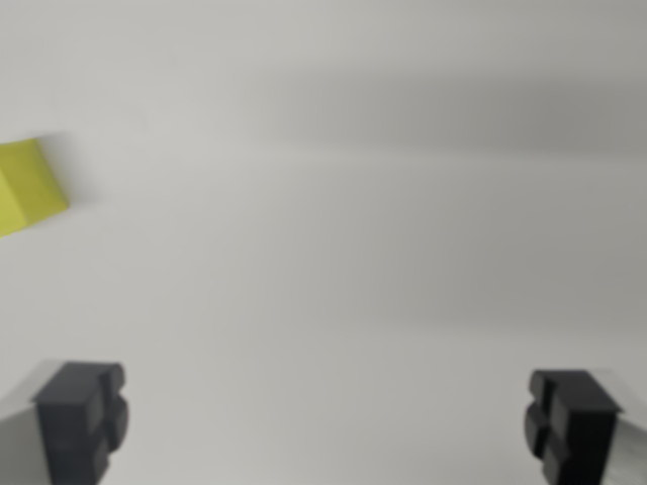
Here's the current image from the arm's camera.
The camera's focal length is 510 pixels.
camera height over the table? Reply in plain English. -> The camera is at 362 mm.
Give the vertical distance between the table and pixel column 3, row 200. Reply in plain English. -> Its height is 50 mm.
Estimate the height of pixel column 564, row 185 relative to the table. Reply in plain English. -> It's 0 mm up.
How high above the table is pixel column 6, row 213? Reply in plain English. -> It's 51 mm up.
